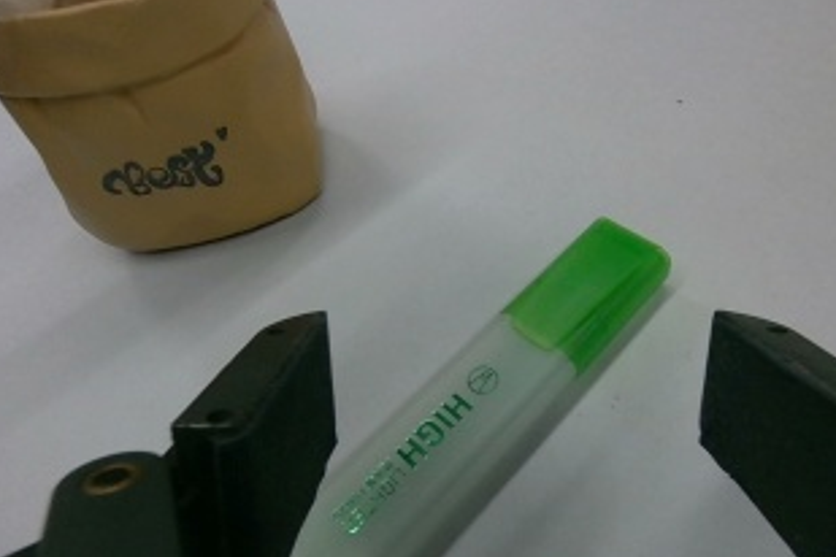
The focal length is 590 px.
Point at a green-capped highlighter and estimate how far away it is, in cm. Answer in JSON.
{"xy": [401, 496], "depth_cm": 12.8}
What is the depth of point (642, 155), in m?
0.190
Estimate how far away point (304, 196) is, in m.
0.187
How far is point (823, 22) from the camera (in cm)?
21.4
